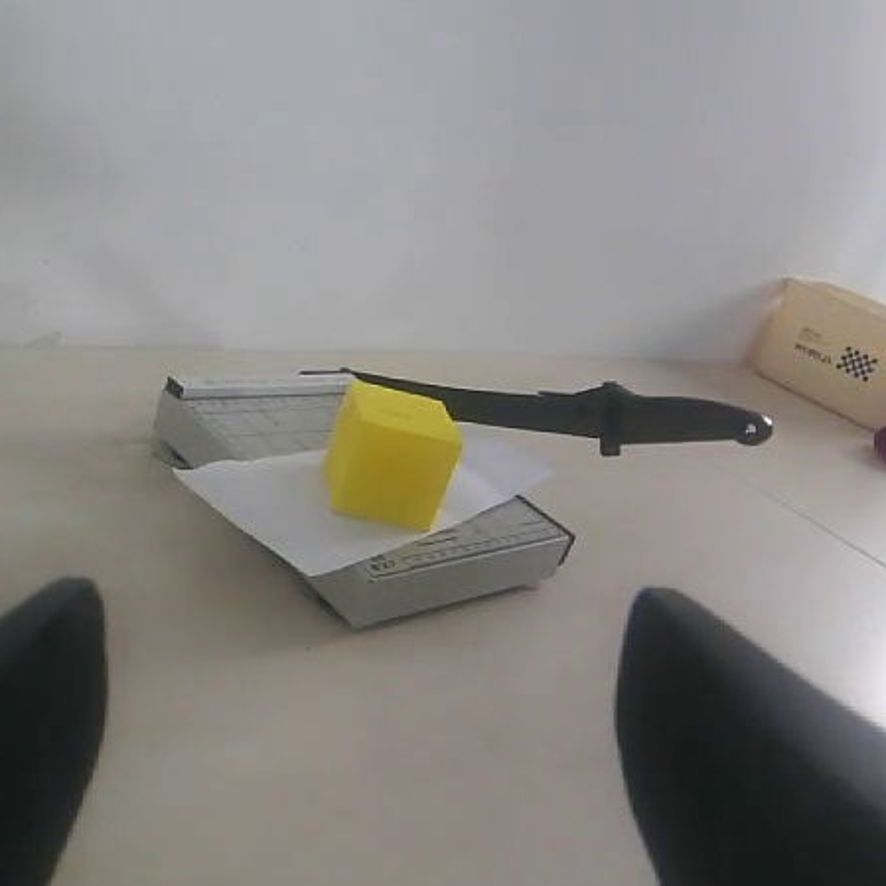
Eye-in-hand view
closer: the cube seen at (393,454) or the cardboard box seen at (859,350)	cube
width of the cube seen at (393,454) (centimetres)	8
